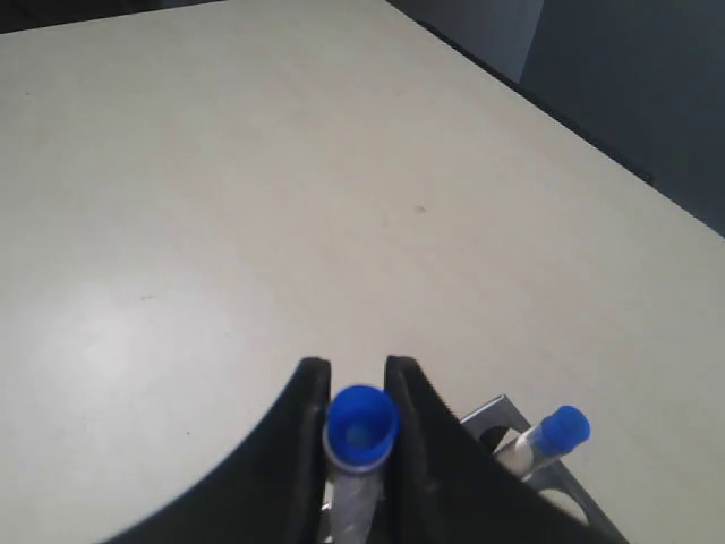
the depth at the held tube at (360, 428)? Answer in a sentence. The range from the camera to the held tube at (360, 428) is 106 millimeters.
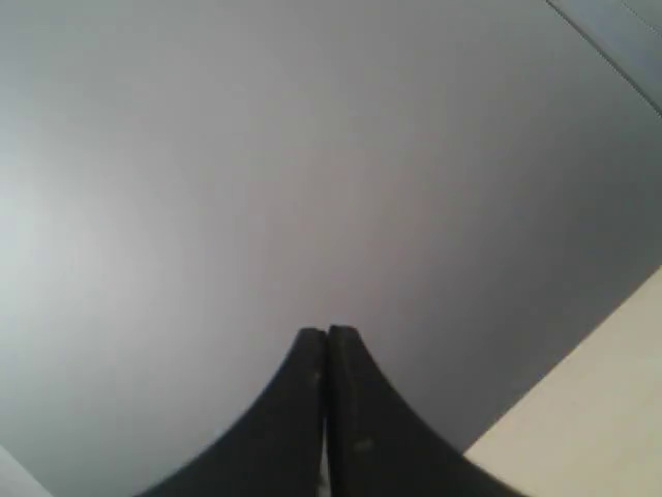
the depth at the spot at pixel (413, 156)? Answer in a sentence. The range from the camera to the spot at pixel (413, 156) is 849 millimeters.
